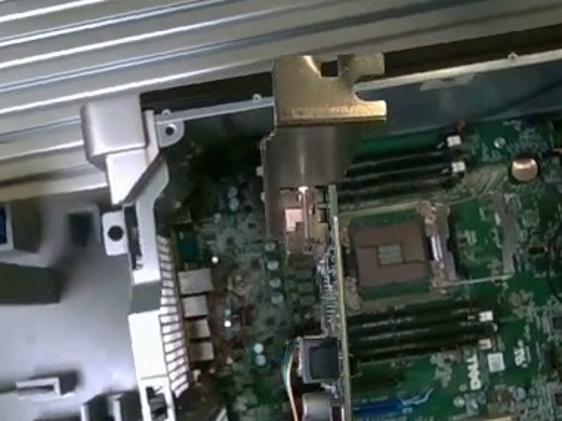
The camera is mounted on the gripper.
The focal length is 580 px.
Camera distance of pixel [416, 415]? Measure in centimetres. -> 43.4
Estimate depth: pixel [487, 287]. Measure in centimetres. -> 44.6
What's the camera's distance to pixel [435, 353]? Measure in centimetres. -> 43.8
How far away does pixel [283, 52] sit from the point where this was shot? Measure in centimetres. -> 50.2
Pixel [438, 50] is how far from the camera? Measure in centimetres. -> 31.8
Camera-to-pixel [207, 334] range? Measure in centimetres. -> 43.5
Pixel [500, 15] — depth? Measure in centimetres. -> 50.0
